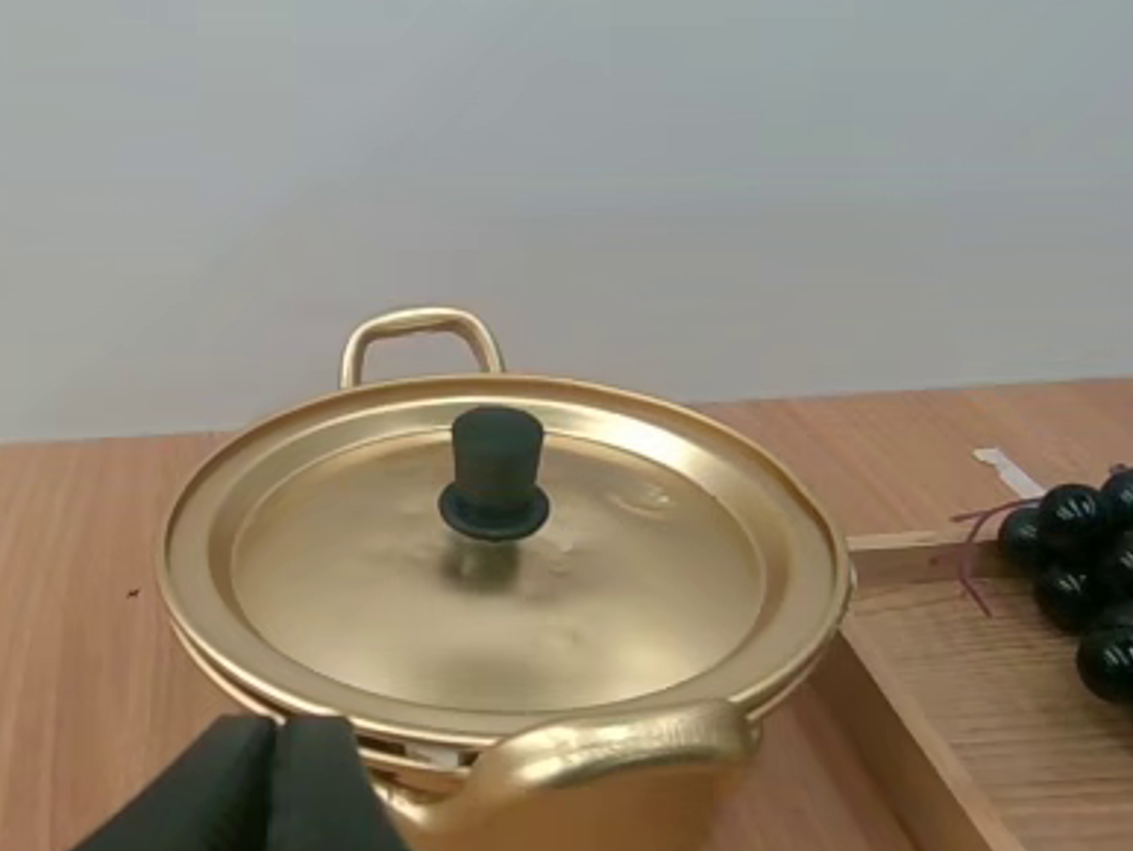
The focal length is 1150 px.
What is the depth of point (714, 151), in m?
0.45
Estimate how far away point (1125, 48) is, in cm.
44.7
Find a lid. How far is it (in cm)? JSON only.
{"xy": [406, 559], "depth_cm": 27.3}
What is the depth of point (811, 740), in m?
0.32
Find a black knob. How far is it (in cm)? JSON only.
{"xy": [497, 506], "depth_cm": 27.8}
